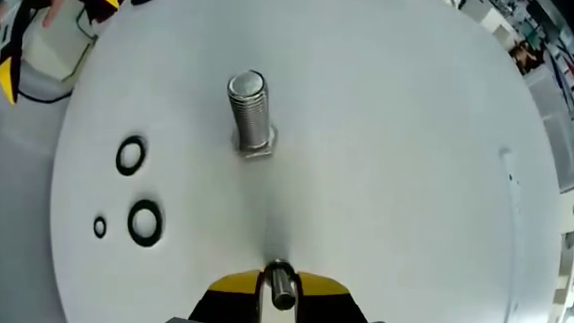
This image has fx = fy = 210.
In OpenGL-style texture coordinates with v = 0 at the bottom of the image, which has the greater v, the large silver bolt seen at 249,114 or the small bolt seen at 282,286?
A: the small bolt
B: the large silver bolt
B
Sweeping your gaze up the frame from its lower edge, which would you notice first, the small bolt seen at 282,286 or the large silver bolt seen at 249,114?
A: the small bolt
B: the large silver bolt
A
